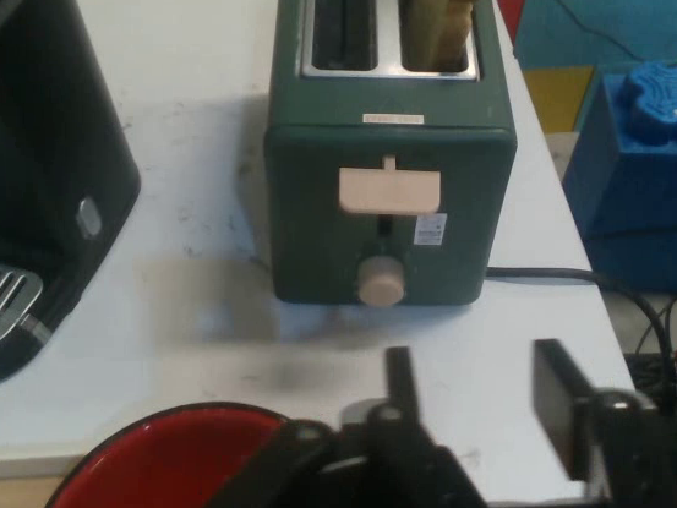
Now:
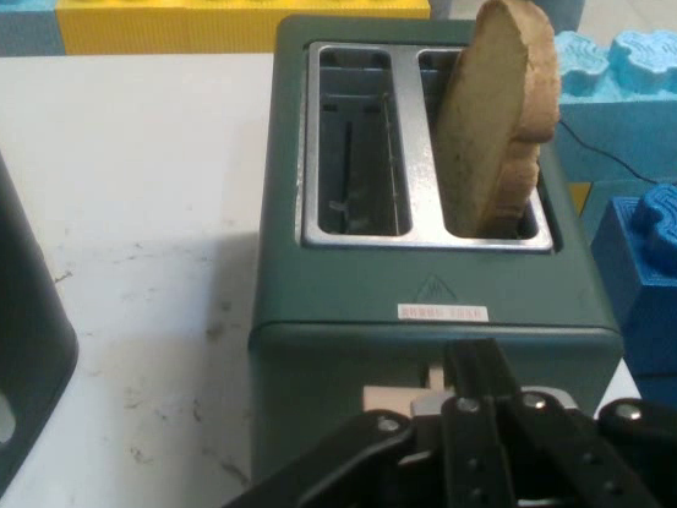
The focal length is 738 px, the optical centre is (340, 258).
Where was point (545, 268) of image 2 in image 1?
[469, 90]
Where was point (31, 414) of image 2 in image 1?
[111, 218]
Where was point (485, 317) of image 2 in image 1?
[421, 121]
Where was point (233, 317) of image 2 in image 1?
[257, 158]
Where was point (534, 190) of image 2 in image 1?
[468, 38]
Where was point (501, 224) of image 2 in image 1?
[446, 65]
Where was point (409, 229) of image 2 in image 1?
[375, 66]
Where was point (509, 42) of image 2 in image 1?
out of view
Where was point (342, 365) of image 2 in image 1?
[326, 155]
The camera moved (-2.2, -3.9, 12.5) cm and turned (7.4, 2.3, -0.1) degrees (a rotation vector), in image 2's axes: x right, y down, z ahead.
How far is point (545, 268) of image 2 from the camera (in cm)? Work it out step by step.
In image 1: (469, 90)
Lens distortion: small
Without the rotation = (469, 90) rotated by (-7.4, -2.3, 0.1) degrees = (437, 189)
Shift in x = 437 - 545 = -108 px
Pixels from centre = 437 - 340 = 97 px
Depth = (focal length · move right - pixels from centre · move ahead) / shift = (738 · (-2.2) - 97 · 12.5) / (-108) = (-1623.6 - 1212.5) / (-108) = -2836.1 / (-108) = 26.3 cm
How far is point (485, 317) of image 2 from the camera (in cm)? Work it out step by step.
In image 1: (421, 121)
Lens distortion: small
Without the rotation = (421, 121) rotated by (-7.4, -2.3, 0.1) degrees = (390, 218)
Shift in y = 218 - 317 = -99 px
Pixels from centre = 218 - 258 = -40 px
Depth = (focal length · move down - pixels from centre · move ahead) / shift = (738 · (-3.9) - (-40) · 12.5) / (-99) = (-2878.2 - (-500)) / (-99) = -2378.2 / (-99) = 24.0 cm
